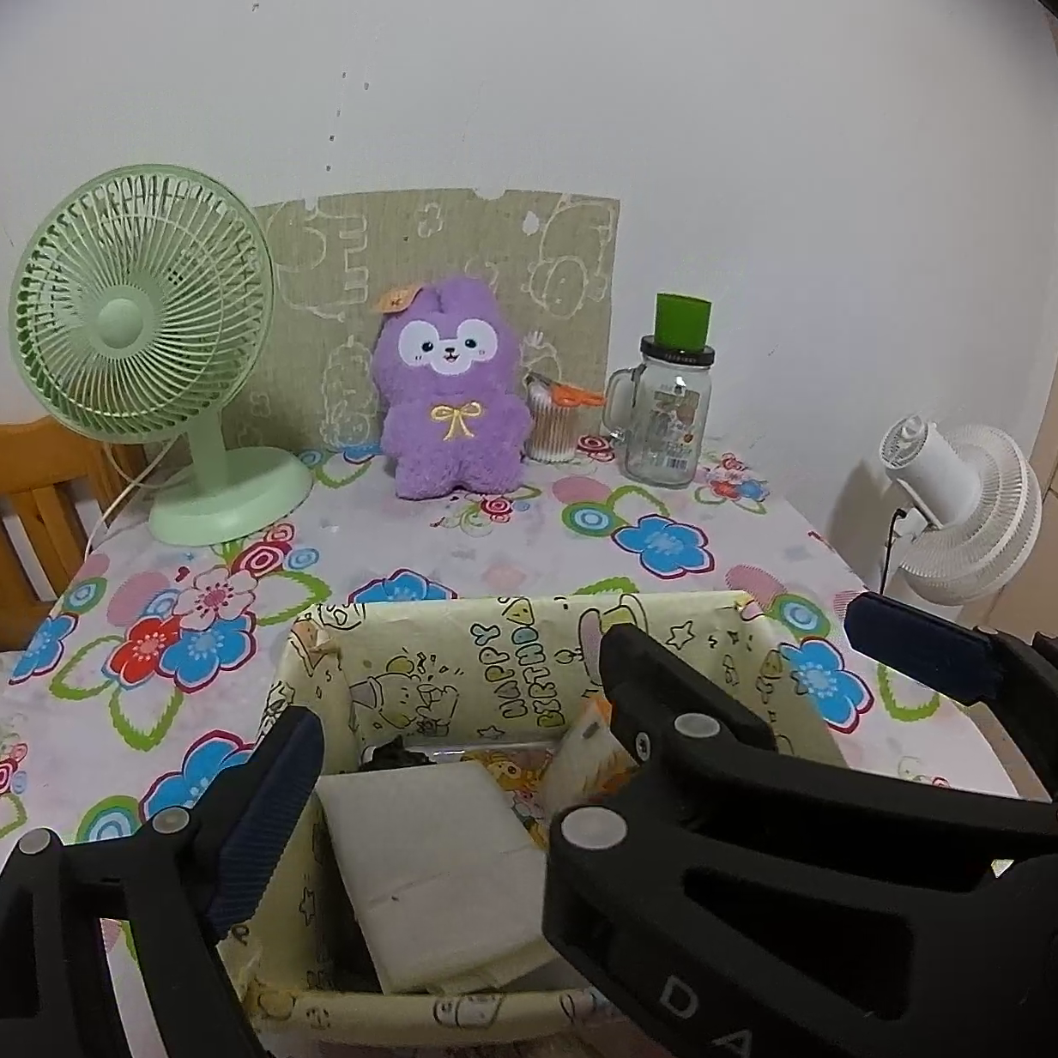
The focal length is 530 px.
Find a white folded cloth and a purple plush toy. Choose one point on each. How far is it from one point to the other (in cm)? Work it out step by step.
White folded cloth: pixel (424, 857), depth ≈ 15.4 cm
Purple plush toy: pixel (454, 394), depth ≈ 45.4 cm
Difference in the image plane ≈ 25.3 cm
Depth difference = 45.4 - 15.4 = 30.0 cm
Total distance = √(difference in the image plane² + depth difference²) = √(25.3² + 30.0²) = 39.2 cm
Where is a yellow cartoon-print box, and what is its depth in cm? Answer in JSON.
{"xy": [492, 651], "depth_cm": 22.1}
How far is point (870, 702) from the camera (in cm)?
28.7
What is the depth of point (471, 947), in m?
0.13
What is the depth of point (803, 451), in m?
0.69
